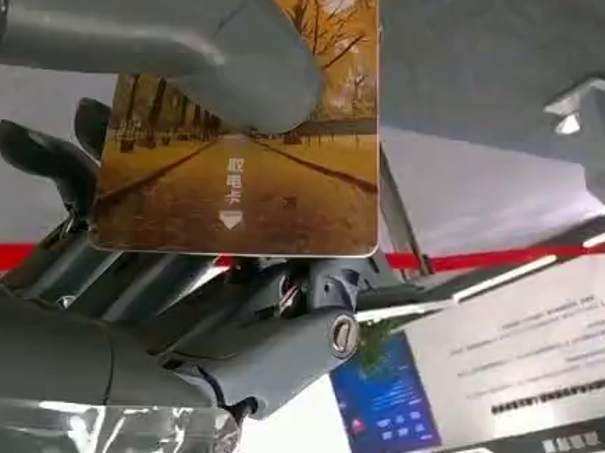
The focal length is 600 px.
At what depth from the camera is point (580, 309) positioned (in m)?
6.90

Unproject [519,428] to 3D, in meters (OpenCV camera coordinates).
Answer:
(2.585, 2.405, 7.292)

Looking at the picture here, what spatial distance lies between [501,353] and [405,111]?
5492mm

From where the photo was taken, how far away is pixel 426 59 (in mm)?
2371

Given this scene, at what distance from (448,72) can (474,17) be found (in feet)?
1.24

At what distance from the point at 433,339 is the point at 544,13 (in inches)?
246.95

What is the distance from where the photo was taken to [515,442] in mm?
7315

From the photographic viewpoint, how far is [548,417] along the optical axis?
7077 millimetres

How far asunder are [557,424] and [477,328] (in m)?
1.38

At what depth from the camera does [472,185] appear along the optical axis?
423.5cm

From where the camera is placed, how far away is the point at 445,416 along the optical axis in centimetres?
789.8

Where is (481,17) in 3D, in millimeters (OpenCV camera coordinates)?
(669, -782, 2196)

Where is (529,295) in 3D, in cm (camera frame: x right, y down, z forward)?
(272.7, 82.2, 728.6)

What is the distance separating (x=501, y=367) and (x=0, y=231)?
628.8 centimetres

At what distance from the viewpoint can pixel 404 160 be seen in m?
3.39

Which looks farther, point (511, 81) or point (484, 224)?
point (484, 224)

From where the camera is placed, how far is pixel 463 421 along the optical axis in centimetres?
773.4

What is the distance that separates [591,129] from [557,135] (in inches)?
25.09

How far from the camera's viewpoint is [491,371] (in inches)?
296.54
